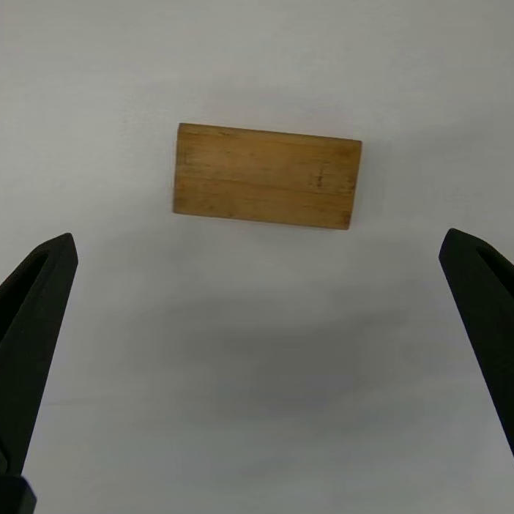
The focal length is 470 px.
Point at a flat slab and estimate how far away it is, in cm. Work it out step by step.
Location: (267, 176)
Endpoints: (175, 167), (356, 185)
Size in pixels = √((356 − 175)² + (185 − 167)²) = 182 px
Physical size ≈ 6.6 cm
Distance from the camera = focal length × physical size / size in pixels = 470 × 6.6 / 182 = 17.0 cm
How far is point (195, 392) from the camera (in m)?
0.20
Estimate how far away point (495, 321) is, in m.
0.10
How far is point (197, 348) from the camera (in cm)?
20.0
